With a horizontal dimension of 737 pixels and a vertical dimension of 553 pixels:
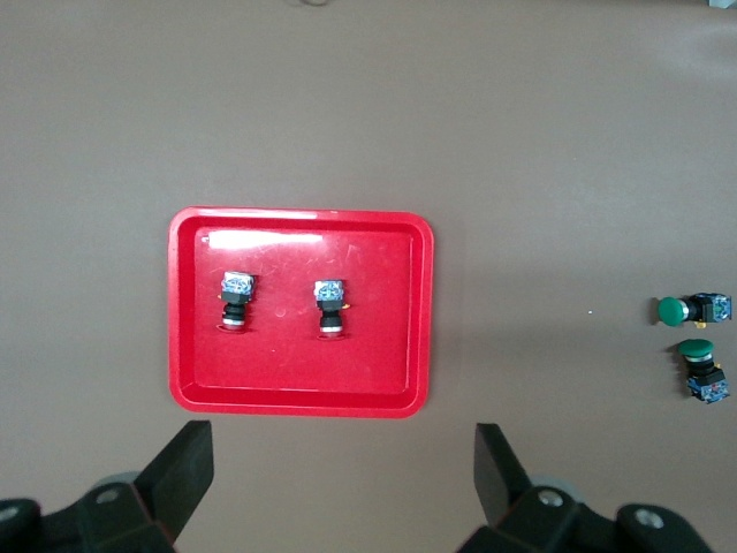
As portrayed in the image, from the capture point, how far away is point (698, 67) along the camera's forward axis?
575mm

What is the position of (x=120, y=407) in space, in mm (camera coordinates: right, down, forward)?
(-343, 171, 603)

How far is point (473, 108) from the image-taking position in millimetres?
576

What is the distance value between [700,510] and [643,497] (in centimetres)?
8.4

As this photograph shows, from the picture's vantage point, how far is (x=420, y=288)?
0.567m

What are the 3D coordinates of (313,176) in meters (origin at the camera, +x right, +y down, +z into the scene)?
(-0.076, -0.136, 0.581)

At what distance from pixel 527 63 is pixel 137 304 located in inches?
23.68

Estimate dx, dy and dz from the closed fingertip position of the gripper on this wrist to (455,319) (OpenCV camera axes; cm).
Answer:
(12.2, -1.1, 43.4)

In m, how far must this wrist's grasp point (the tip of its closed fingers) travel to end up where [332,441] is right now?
0.475

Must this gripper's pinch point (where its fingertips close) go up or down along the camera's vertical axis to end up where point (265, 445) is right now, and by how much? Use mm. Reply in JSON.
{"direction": "down", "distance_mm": 162}

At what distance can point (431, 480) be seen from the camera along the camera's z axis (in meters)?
0.616

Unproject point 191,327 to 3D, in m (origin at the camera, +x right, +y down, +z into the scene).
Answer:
(-0.238, 0.061, 0.588)

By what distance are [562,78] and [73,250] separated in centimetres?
67.9

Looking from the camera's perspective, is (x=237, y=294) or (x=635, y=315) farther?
(x=635, y=315)

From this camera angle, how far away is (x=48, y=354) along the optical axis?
0.596m

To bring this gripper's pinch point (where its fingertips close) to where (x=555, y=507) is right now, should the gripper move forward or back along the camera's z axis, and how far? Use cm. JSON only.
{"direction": "back", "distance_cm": 6.4}

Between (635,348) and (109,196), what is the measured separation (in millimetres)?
731

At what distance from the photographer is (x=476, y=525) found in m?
0.622

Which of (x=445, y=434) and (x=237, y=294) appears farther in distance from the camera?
(x=445, y=434)

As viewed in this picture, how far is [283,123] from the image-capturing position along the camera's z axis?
57.5 centimetres

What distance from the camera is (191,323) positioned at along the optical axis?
588 millimetres

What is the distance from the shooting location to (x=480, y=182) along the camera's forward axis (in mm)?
584

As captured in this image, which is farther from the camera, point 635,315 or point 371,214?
point 635,315

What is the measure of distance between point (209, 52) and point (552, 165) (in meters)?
0.467
